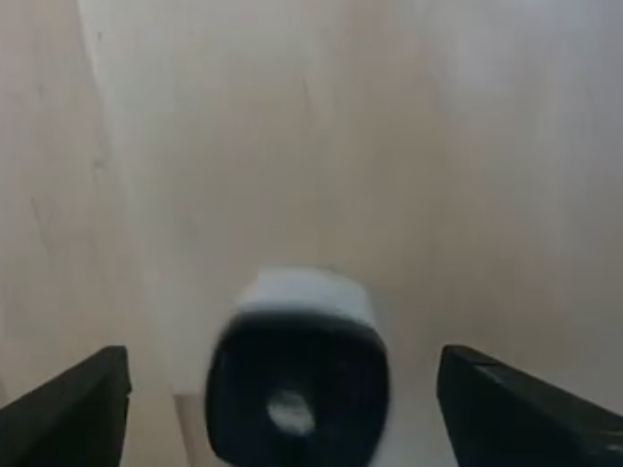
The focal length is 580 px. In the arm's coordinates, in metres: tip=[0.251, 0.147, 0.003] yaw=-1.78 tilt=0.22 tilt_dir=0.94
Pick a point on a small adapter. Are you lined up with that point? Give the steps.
Small adapter: at (296, 394)
Going straight down, the gripper lands at: (288, 367)
Gap right in the image ≈ 0.003 m
Gap up in the image ≈ 0.002 m
Image right, in the arm's axes = (cos(yaw), sin(yaw)) = (cos(-1.78), sin(-1.78)) = (-0.208, -0.978)
Image up, in the arm's axes = (-sin(yaw), cos(yaw)) = (0.978, -0.208)
Move = gap right * image right + gap up * image up = 0.003 * (-0.208, -0.978) + 0.002 * (0.978, -0.208) = (0.001, -0.003) m
New position = tip + move = (0.251, 0.147) + (0.001, -0.003) = (0.252, 0.144) m
Length of the move = sqrt(0.001^2 + (-0.003)^2) = 0.003 m
Lined up (within 0.02 m)? 0.003 < 0.02, so yes
